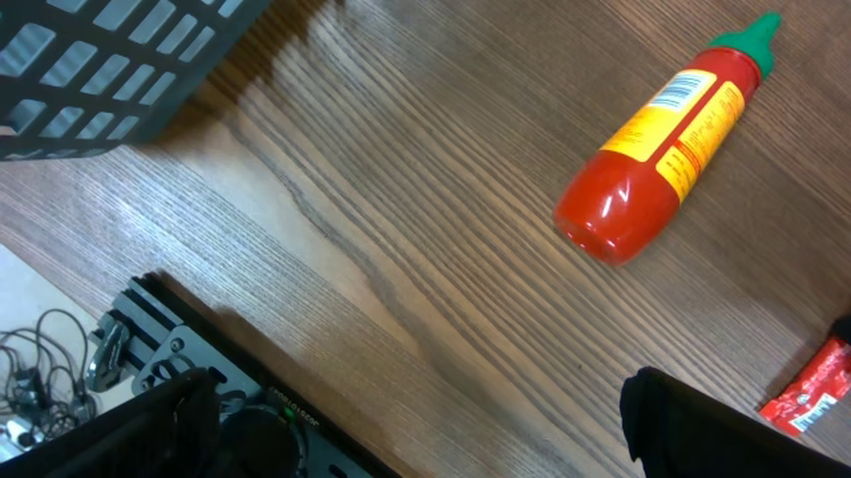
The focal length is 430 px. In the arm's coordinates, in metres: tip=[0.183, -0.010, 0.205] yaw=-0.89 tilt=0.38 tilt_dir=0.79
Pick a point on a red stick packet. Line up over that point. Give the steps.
Red stick packet: at (819, 385)
Going straight down, the gripper lands at: (438, 261)
Gap right in the image ≈ 0.271 m
Gap up in the image ≈ -0.082 m
Image right, in the arm's axes = (cos(yaw), sin(yaw)) = (cos(-0.89), sin(-0.89)) = (0.629, -0.777)
Image up, in the arm's axes = (-sin(yaw), cos(yaw)) = (0.777, 0.629)
Move = gap right × image right + gap up × image up = 0.271 × (0.629, -0.777) + (-0.082) × (0.777, 0.629) = (0.107, -0.262) m
Target = tip + move = (0.183, -0.010) + (0.107, -0.262) = (0.290, -0.272) m
Length of the move = √(0.107² + (-0.262)²) = 0.283 m
Lined up before the move (within 0.02 m)? 0.283 ≥ 0.02, so no
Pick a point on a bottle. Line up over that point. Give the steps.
Bottle: at (625, 194)
Going straight down, the gripper lands at: (438, 261)
Gap right in the image ≈ 0.109 m
Gap up in the image ≈ 0.049 m
Image right, in the arm's axes = (cos(yaw), sin(yaw)) = (cos(-0.89), sin(-0.89)) = (0.629, -0.777)
Image up, in the arm's axes = (-sin(yaw), cos(yaw)) = (0.777, 0.629)
Move = gap right × image right + gap up × image up = 0.109 × (0.629, -0.777) + 0.049 × (0.777, 0.629) = (0.107, -0.054) m
Target = tip + move = (0.183, -0.010) + (0.107, -0.054) = (0.290, -0.064) m
Length of the move = √(0.107² + (-0.054)²) = 0.120 m
Lined up before the move (within 0.02 m)? 0.120 ≥ 0.02, so no
